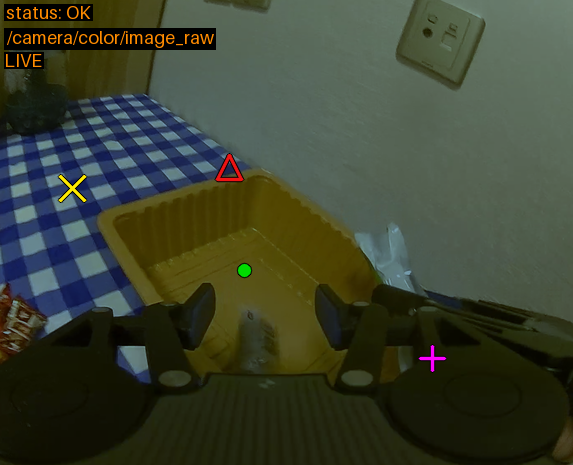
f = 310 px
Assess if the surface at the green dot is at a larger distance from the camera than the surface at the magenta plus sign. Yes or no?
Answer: yes
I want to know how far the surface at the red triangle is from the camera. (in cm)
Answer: 47.9 cm
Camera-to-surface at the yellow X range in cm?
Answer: 33.4 cm
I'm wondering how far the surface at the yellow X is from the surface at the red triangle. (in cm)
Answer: 24.3 cm
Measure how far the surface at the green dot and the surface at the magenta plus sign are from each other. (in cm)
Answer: 28.0 cm
